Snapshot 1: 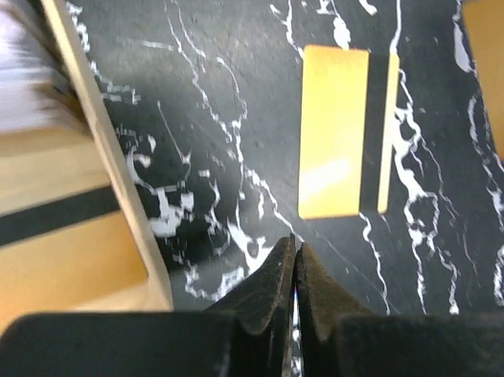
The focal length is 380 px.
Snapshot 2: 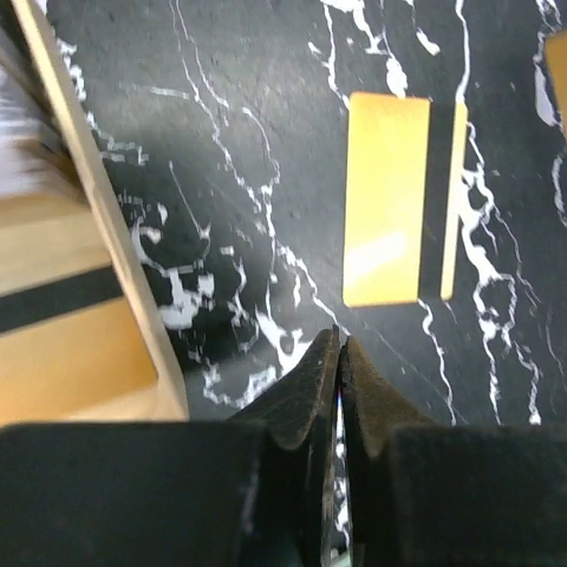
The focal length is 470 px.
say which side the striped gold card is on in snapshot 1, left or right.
right

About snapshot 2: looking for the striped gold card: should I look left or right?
right

